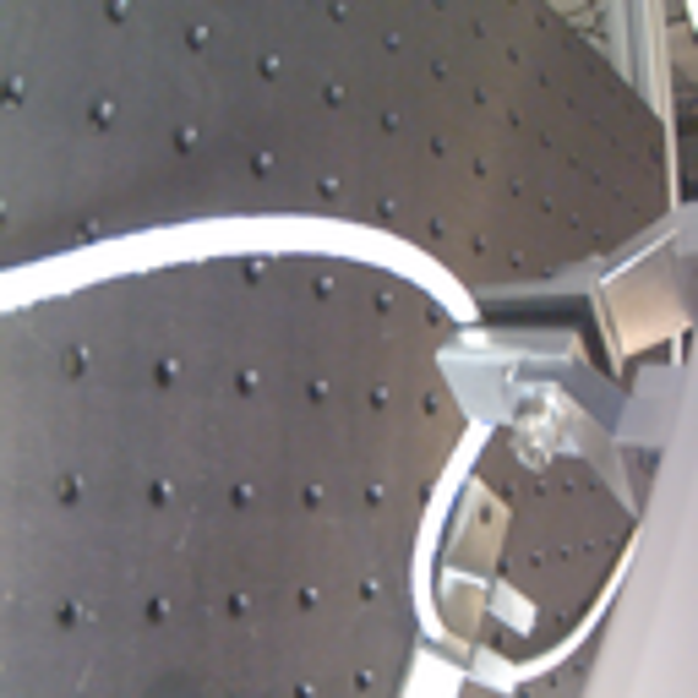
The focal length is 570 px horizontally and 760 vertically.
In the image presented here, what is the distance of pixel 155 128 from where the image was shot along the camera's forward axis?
0.15 metres

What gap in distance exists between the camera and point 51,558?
0.439 ft

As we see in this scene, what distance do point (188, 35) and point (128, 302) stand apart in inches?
2.52

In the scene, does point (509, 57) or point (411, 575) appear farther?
point (509, 57)

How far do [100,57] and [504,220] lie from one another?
17.4cm

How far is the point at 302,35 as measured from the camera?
7.25 inches

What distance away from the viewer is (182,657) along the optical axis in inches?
6.07

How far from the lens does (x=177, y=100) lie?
0.517 feet

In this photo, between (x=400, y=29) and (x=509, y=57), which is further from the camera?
(x=509, y=57)

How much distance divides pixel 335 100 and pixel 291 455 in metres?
0.09

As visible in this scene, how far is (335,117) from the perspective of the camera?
191 millimetres

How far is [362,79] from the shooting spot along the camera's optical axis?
199mm

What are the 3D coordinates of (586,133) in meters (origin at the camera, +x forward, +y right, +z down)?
(0.296, 0.137, -0.091)

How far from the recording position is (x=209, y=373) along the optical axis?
0.534 feet

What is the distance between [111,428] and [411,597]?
12.0 cm

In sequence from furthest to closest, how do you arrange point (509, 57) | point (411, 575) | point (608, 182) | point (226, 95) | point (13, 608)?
point (608, 182), point (509, 57), point (411, 575), point (226, 95), point (13, 608)

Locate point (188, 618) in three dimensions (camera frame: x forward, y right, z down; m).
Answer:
(0.156, -0.045, 0.059)

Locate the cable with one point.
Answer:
(248,237)
